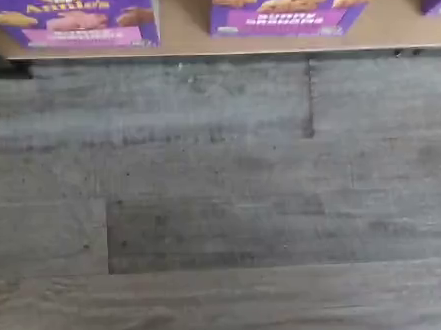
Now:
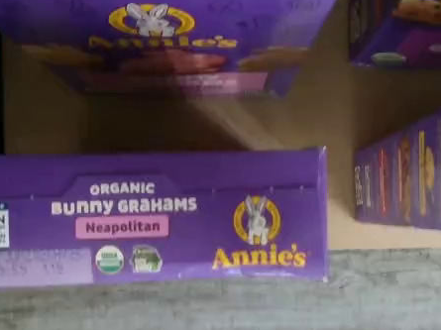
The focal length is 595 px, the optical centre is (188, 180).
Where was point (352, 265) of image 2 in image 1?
[217, 82]
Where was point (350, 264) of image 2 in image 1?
[215, 82]
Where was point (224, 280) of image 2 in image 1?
[131, 94]
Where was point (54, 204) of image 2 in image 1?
out of view
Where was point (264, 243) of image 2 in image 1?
out of view
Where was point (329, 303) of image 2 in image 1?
[201, 107]
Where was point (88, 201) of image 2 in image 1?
out of view
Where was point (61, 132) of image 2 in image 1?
out of view
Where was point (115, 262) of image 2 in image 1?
out of view
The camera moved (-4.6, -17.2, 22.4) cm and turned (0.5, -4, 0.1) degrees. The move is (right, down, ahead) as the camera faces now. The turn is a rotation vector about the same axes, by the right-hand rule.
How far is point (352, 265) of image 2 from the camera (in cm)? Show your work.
Match in image 1: (217, 82)
Lens distortion: small
Without the rotation = (217, 82) rotated by (-0.5, 4, -0.1) degrees = (259, 87)
Shift in y = 87 − 265 = -178 px
Pixels from centre = 87 − 180 = -93 px
Depth = (focal length × move down − pixels from centre × move ahead) / shift = (595 × (-17.2) − (-93) × 22.4) / (-178) = (-10234 − (-2083.2)) / (-178) = -8150.8 / (-178) = 45.8 cm
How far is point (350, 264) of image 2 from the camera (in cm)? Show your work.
Match in image 1: (215, 82)
Lens distortion: small
Without the rotation = (215, 82) rotated by (-0.5, 4, -0.1) degrees = (257, 87)
Shift in y = 87 − 264 = -177 px
Pixels from centre = 87 − 180 = -93 px
Depth = (focal length × move down − pixels from centre × move ahead) / shift = (595 × (-17.2) − (-93) × 22.4) / (-177) = (-10234 − (-2083.2)) / (-177) = -8150.8 / (-177) = 46.0 cm
